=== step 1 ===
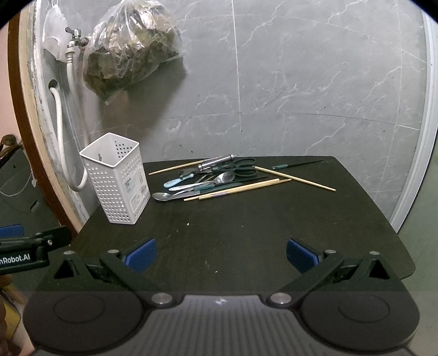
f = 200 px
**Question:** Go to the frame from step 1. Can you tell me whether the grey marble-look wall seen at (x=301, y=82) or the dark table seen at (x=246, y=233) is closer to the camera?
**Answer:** the dark table

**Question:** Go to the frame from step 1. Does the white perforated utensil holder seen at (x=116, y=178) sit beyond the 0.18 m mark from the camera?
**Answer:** yes

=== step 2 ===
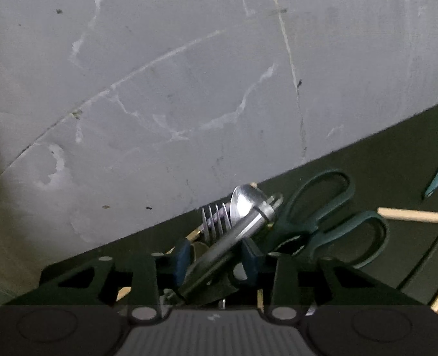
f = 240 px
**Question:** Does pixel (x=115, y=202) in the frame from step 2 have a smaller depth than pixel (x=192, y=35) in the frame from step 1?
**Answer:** yes

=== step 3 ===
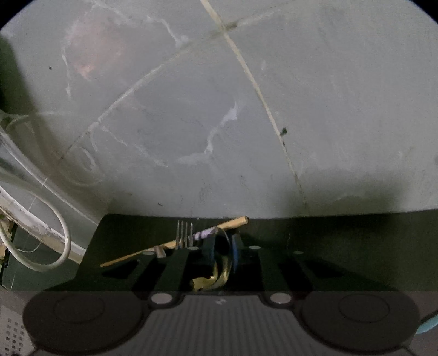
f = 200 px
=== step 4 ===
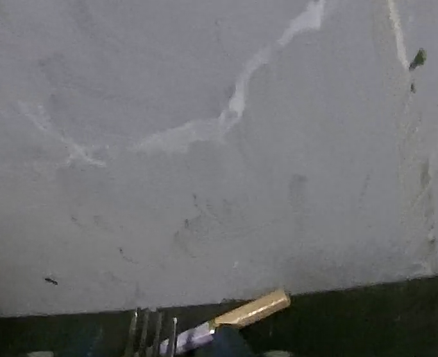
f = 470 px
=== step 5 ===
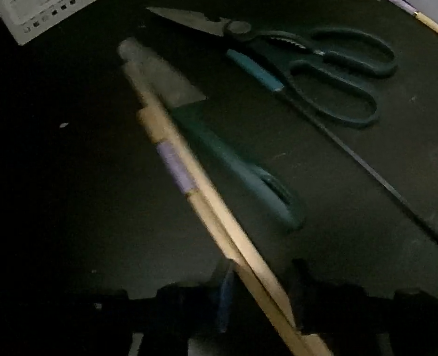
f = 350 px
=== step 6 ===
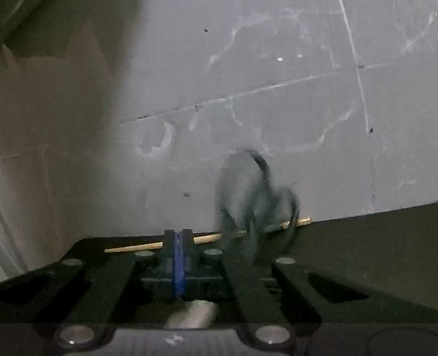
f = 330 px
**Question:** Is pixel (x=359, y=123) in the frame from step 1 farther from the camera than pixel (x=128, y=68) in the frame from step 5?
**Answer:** yes

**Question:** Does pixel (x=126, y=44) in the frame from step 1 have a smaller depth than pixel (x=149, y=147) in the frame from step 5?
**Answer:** no

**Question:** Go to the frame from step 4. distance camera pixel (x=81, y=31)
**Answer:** 0.112 m

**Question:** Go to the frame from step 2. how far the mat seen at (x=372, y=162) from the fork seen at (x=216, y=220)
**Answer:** 0.157 m

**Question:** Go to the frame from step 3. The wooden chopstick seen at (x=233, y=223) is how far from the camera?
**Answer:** 0.187 m

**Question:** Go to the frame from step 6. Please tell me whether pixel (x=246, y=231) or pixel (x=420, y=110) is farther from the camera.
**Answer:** pixel (x=246, y=231)

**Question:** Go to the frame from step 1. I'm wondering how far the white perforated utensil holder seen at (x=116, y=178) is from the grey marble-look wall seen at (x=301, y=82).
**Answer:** 0.545 m

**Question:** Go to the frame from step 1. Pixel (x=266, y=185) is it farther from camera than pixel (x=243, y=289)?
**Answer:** yes

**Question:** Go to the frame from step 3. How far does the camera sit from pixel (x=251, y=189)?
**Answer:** 0.148 m

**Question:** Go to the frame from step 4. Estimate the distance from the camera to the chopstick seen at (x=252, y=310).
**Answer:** 0.174 m

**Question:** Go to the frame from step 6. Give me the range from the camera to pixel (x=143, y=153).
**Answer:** 0.341 m

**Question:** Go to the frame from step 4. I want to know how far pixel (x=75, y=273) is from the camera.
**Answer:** 0.193 m

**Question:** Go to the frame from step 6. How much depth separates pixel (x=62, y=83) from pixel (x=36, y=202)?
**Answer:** 0.113 m

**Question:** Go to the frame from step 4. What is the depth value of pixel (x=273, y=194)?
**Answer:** 0.143 m

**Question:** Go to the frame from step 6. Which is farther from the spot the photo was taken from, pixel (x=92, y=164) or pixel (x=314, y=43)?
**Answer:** pixel (x=92, y=164)

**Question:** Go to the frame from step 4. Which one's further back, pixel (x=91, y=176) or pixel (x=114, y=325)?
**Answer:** pixel (x=114, y=325)

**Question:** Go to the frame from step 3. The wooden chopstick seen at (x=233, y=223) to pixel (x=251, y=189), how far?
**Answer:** 0.051 m

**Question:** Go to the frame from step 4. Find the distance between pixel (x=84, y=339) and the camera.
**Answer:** 0.203 m

